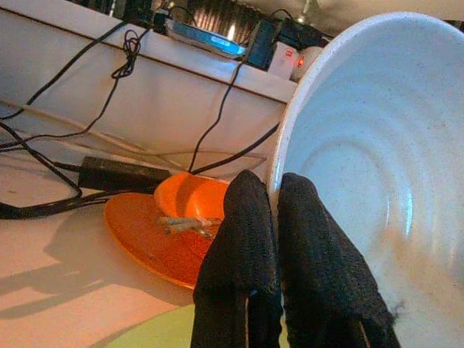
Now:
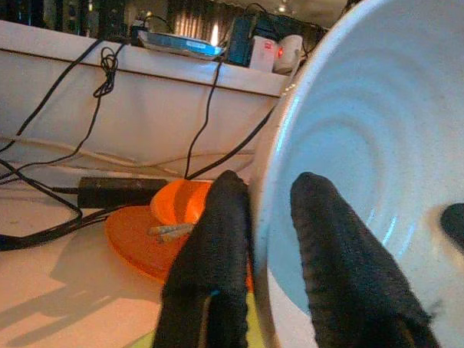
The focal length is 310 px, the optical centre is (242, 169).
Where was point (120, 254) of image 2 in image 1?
[118, 239]
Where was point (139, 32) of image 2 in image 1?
[167, 20]
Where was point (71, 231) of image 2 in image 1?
[70, 208]
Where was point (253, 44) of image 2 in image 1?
[274, 50]
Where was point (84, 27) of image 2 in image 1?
[109, 7]
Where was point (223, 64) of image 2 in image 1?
[243, 65]
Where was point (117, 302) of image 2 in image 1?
[110, 287]
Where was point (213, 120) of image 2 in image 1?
[225, 119]
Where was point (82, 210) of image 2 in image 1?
[82, 189]
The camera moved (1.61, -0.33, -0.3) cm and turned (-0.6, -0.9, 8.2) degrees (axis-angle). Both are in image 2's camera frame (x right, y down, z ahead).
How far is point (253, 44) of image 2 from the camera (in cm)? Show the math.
In image 1: (274, 50)
Lens distortion: small
With the camera's turn undone = (274, 50) rotated by (0.6, 0.9, -8.2) degrees = (261, 42)
Parallax in x = 261 − 253 = 8 px, too small to triangulate
Depth ≈ 57.1 cm
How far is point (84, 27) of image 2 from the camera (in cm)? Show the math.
In image 1: (109, 7)
Lens distortion: small
With the camera's turn undone = (109, 7) rotated by (0.6, 0.9, -8.2) degrees = (92, 24)
Parallax in x = 92 − 84 = 8 px, too small to triangulate
Depth ≈ 49.3 cm
